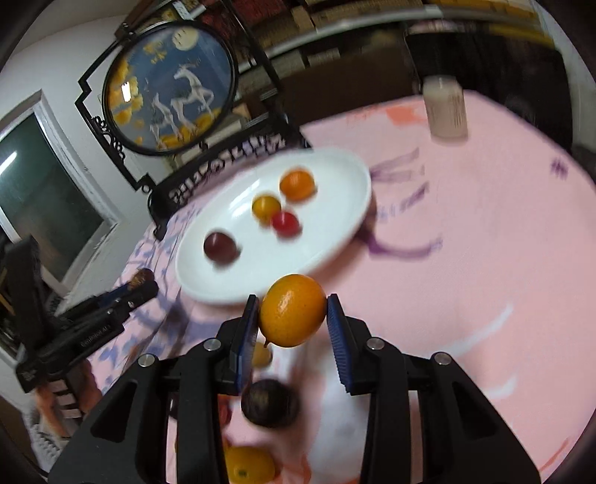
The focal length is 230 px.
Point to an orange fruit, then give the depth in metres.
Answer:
(292, 310), 0.110 metres

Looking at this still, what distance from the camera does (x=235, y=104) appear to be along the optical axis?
1027 millimetres

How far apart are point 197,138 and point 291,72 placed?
82.4 centimetres

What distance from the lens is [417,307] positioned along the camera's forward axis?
144mm

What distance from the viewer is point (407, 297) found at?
0.153 m

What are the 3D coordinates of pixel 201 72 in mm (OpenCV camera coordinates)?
(-183, -335, 330)

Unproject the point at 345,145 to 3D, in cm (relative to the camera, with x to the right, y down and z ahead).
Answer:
(8.7, -17.1, 37.0)

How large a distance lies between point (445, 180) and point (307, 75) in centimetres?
98.5

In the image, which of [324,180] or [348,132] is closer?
[324,180]

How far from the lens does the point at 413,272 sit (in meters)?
0.164

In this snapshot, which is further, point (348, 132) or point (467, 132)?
point (348, 132)

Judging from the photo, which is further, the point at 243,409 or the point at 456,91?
the point at 456,91

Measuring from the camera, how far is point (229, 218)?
34.3cm

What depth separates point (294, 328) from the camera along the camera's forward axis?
10.8 cm

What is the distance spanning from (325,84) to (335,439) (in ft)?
3.843

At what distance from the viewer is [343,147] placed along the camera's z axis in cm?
36.7

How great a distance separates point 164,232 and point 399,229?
1.597ft

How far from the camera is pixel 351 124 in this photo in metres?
0.434
